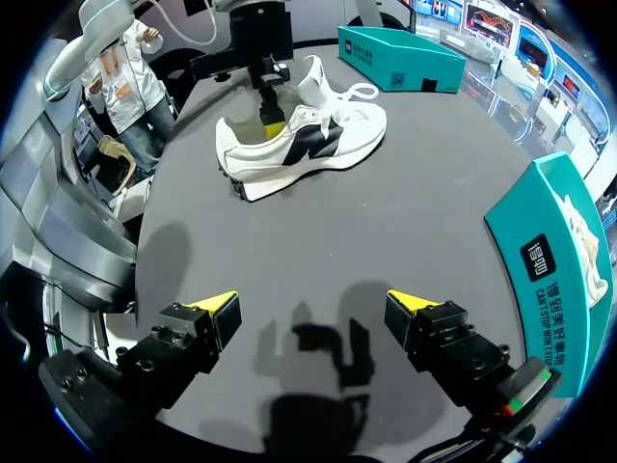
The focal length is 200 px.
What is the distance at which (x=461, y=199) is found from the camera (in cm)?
27.1

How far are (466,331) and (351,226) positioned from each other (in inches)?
8.56

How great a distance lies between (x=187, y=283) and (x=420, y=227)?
34.5 cm

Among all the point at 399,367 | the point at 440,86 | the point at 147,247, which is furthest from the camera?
the point at 440,86

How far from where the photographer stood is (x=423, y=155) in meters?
0.320

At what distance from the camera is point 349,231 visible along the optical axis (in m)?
0.267

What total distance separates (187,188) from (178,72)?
99.51 inches

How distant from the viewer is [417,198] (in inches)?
11.04

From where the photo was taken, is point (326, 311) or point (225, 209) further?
point (225, 209)

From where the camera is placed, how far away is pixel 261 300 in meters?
0.234

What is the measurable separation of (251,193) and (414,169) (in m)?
0.267

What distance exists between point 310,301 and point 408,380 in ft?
0.525

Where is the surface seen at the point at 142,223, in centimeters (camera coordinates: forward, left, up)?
(31.5, 35.3, -0.3)

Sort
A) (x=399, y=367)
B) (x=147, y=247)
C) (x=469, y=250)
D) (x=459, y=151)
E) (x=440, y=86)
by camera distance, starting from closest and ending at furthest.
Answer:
(x=399, y=367), (x=469, y=250), (x=147, y=247), (x=459, y=151), (x=440, y=86)

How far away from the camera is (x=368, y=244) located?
0.256 metres

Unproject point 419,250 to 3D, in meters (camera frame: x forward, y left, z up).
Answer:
(0.243, -0.142, -0.037)

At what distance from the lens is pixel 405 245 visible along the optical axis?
249 millimetres

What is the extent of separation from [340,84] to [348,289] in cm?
52.3

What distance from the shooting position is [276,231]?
0.913ft

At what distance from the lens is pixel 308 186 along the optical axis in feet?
1.012

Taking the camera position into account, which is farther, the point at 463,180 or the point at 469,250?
the point at 463,180

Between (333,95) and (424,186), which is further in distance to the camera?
(424,186)

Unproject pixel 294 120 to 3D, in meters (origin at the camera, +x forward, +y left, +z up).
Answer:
(0.231, 0.023, 0.126)
